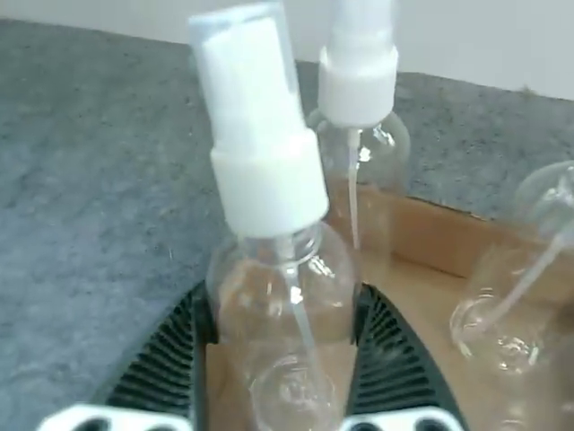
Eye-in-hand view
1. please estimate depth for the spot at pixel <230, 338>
The depth is 4.1 inches.
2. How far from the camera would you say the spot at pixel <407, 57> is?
The depth is 12.1 inches.
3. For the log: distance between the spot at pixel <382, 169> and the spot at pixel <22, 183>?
Best guess: 9.4 inches.
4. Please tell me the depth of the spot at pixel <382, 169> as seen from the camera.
Somewhere near 5.2 inches.
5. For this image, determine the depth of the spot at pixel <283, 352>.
The spot at pixel <283, 352> sits about 4.2 inches away.
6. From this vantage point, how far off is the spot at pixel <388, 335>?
The spot at pixel <388, 335> sits about 3.8 inches away.
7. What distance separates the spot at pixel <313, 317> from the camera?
About 3.8 inches.
